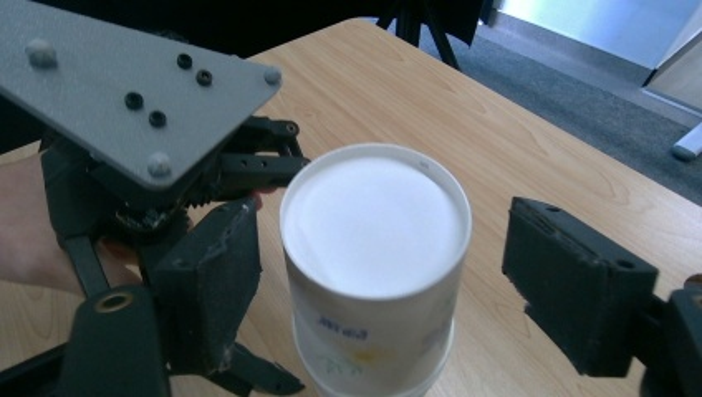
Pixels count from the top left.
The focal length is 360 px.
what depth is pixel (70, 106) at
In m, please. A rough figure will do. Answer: 0.10 meters
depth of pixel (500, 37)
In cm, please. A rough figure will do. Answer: 168 centimeters
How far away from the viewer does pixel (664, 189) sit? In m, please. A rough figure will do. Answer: 0.33 meters
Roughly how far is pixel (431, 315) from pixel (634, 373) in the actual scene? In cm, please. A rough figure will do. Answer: 23 centimeters
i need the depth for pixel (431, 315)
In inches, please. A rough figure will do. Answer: 4 inches
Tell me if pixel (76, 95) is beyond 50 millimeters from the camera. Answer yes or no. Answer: yes
